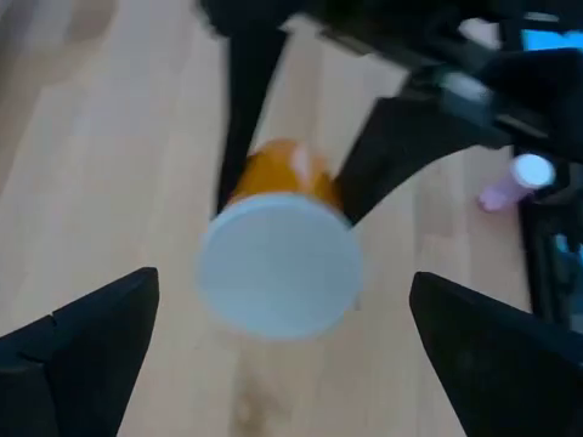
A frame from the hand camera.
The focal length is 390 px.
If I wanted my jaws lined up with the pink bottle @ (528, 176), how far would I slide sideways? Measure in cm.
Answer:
20.2 cm to the right
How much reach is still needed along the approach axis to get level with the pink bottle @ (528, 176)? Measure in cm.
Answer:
19.6 cm
